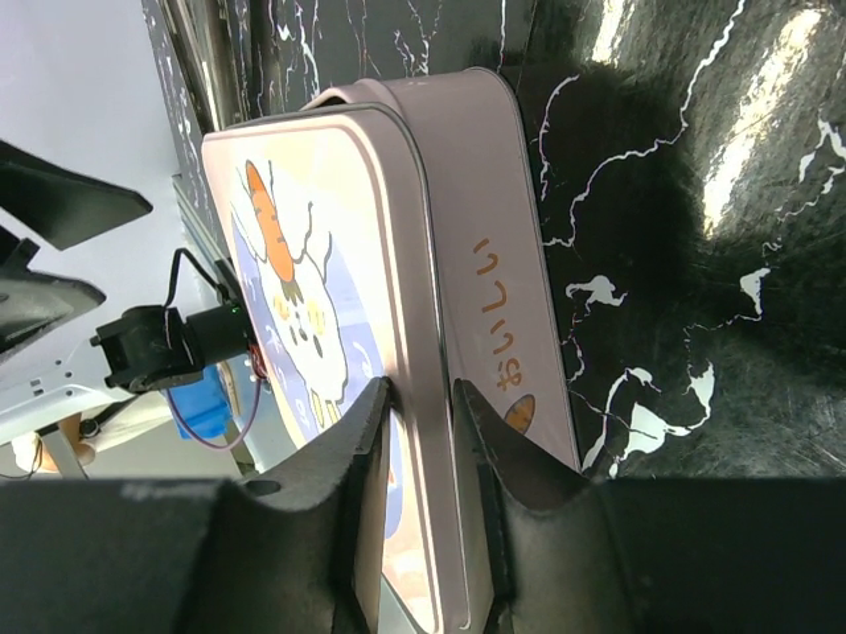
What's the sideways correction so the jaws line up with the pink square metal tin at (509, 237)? right 2.7 centimeters
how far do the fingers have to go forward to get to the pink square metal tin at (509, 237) 4.3 centimeters
